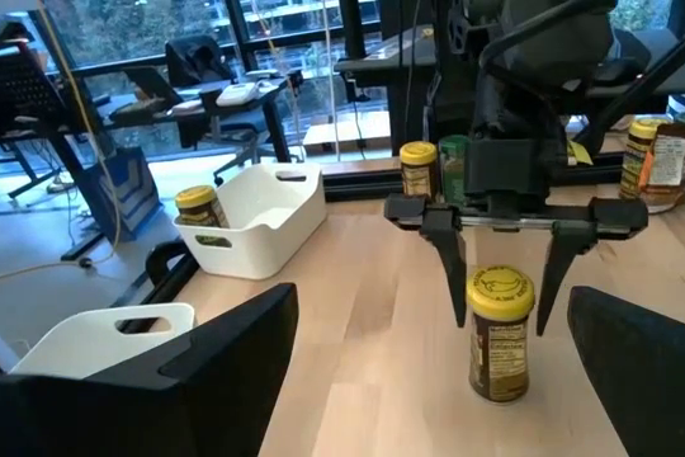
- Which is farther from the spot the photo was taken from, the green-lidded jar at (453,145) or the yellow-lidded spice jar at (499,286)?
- The green-lidded jar
